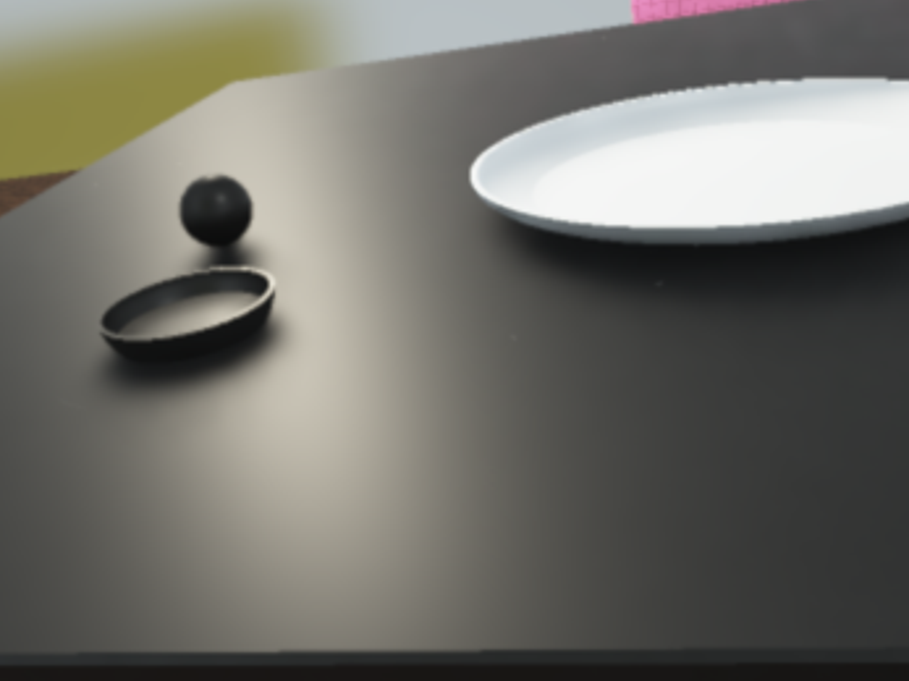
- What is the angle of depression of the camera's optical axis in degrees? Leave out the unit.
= 24
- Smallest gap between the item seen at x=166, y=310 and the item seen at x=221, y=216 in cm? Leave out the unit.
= 6.0
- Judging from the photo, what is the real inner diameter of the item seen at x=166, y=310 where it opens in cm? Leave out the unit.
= 7.3
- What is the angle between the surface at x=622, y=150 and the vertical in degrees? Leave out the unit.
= 88
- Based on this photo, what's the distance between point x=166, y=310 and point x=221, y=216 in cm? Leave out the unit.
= 8.3
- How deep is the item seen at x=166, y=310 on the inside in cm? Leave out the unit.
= 1.0
